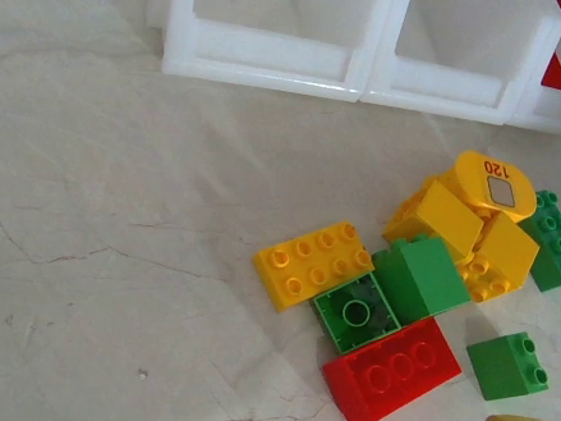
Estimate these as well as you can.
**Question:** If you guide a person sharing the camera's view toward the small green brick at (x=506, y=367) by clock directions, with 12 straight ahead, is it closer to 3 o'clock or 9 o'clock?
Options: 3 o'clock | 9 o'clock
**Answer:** 3 o'clock

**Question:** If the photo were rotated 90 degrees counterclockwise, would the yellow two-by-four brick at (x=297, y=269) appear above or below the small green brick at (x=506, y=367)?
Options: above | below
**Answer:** below

